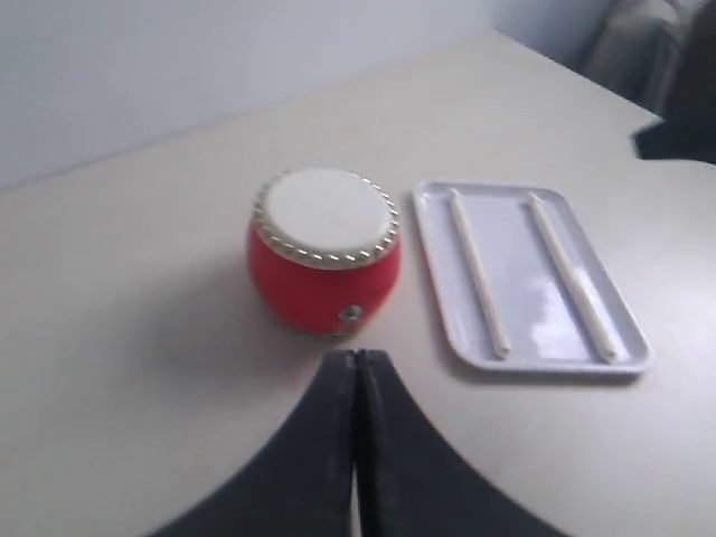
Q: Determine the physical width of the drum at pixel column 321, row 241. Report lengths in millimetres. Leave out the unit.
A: 127
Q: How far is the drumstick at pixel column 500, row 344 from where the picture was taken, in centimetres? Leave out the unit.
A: 51.3
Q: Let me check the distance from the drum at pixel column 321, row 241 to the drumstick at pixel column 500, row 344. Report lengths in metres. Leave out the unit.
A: 0.205
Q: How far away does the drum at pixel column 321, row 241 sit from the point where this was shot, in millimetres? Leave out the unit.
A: 429
